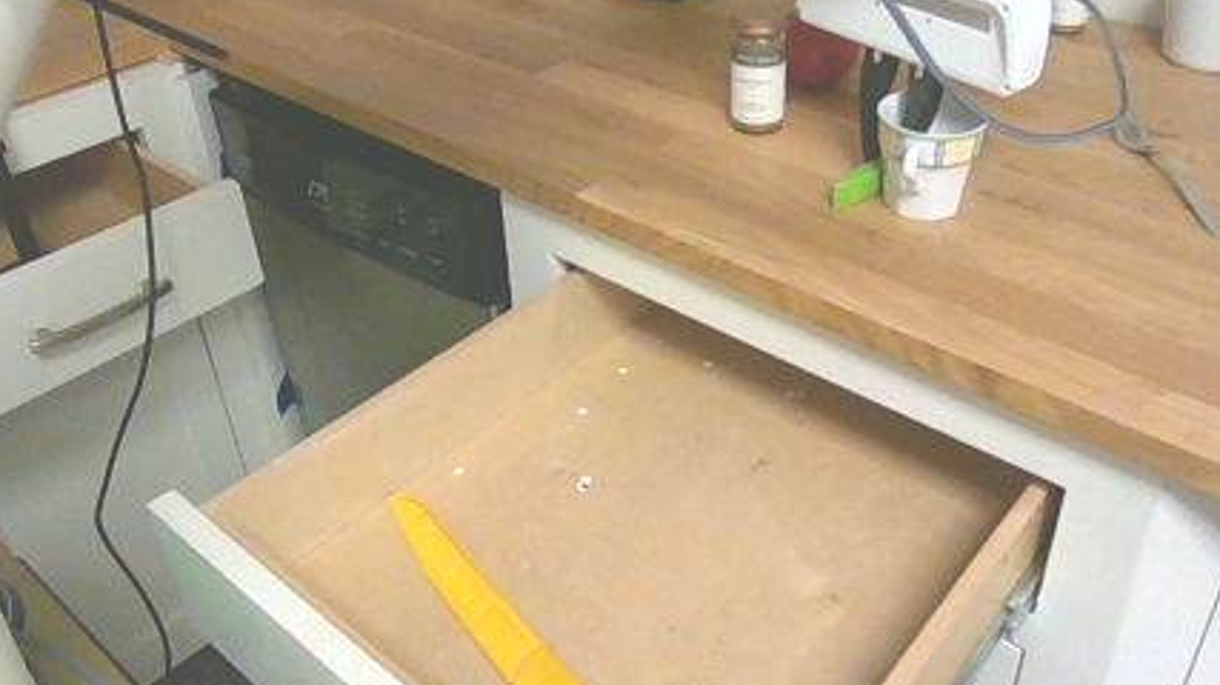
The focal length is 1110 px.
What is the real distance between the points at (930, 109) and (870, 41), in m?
0.068
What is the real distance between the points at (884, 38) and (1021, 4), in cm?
11.6
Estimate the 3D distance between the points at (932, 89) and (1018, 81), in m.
0.073
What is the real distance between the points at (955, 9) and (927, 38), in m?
0.030
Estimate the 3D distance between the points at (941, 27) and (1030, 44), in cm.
6.5
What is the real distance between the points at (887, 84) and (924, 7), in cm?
7.8
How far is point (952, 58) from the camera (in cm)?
77.9
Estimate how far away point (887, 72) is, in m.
0.842
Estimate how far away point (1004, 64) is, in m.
0.750
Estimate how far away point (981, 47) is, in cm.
76.0
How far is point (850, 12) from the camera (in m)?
0.833
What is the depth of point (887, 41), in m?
0.816
